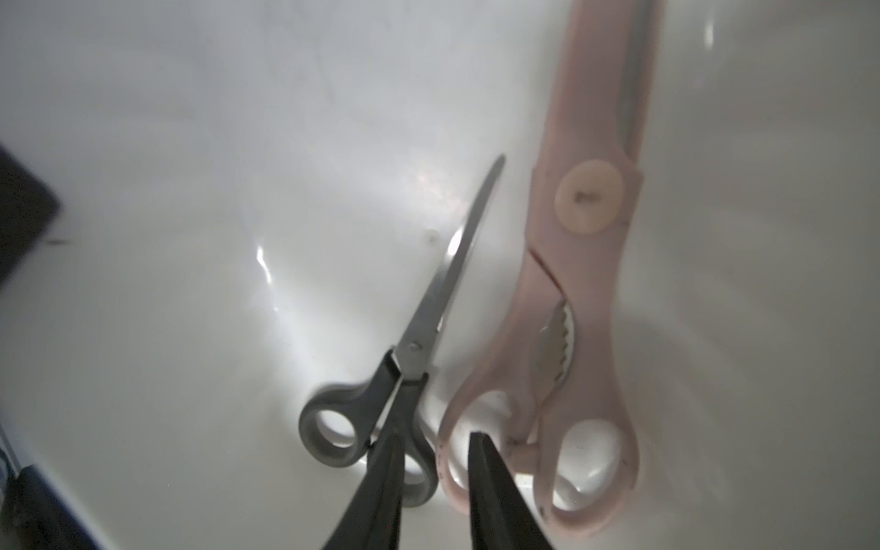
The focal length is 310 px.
In the eye-in-hand camera, the up/down gap between the gripper's aim and the pink scissors near x=585, y=174 is 7 centimeters up.
The TCP must translate sideways to align with the big black-handled scissors near x=359, y=402, by 3 centimeters left.
With respect to the gripper tips, the lateral displacement of the pink scissors near x=585, y=174 is 4 centimeters right.
